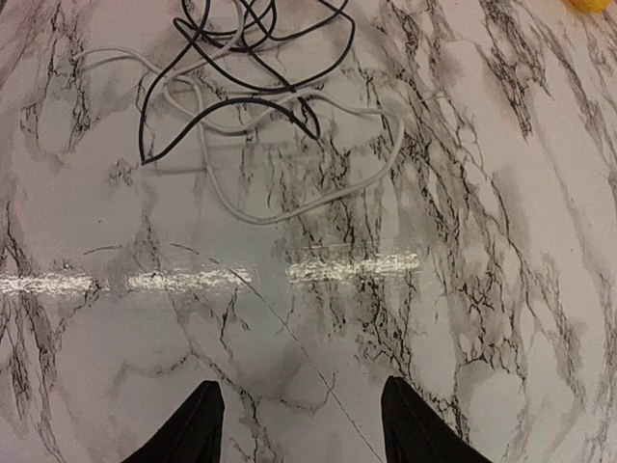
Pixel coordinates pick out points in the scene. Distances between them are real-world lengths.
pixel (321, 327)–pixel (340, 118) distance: 10.3 cm.
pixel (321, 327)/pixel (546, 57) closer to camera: Pixel (321, 327).
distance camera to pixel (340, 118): 16.2 cm.
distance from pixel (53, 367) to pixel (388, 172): 20.4 cm.
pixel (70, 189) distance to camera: 14.4 cm.
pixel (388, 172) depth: 16.0 cm.
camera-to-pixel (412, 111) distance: 16.7 cm.
